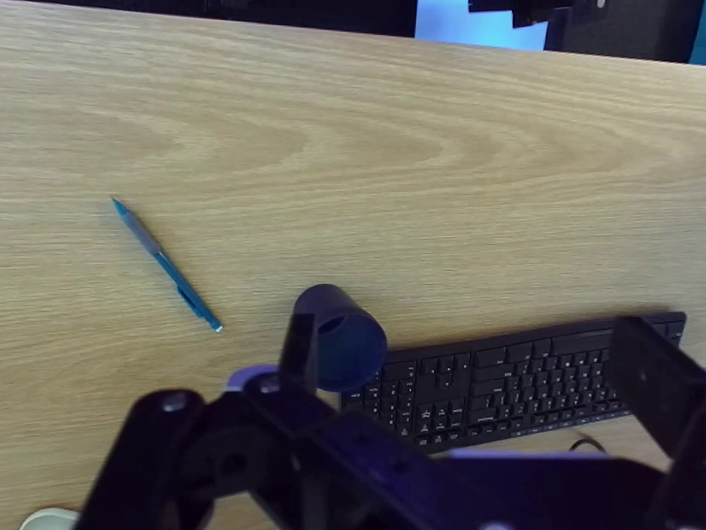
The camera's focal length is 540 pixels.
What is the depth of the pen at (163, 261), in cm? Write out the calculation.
Real size ≈ 14.3 cm
Endpoints: (114, 198), (218, 331)
Size in the image = √((218 - 114)² + (331 - 198)²) = 169 px
Depth = focal length × real size / size in the image = 540 × 14.3 / 169 = 45.7 cm
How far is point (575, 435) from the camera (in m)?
0.674
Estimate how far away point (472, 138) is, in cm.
49.0
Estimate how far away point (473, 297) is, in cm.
56.0
